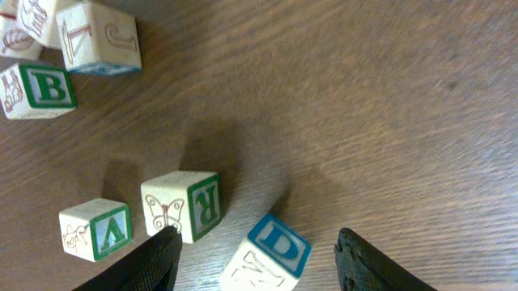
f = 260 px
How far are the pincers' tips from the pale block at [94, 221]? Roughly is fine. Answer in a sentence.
Right now, the pale block at [94, 221] is 127 mm from the gripper tips.
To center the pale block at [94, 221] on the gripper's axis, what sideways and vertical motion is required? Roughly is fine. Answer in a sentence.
The sideways and vertical offset from the gripper's axis to the pale block at [94, 221] is 104 mm to the left and 43 mm down.
